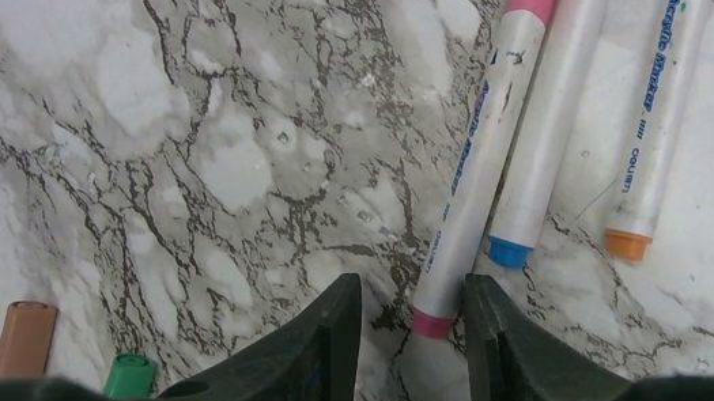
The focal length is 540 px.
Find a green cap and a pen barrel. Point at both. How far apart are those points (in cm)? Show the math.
Green cap: at (131, 377), depth ≈ 15.7 cm
Pen barrel: at (648, 152), depth ≈ 14.2 cm
Difference across the image ≈ 16.0 cm
Depth difference = 15.7 - 14.2 = 1.5 cm
Straight-line distance = sqrt(difference across the image^2 + depth difference^2) = sqrt(16.0^2 + 1.5^2) = 16.1 cm
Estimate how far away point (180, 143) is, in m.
0.164
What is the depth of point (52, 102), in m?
0.168
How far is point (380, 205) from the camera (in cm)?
15.8
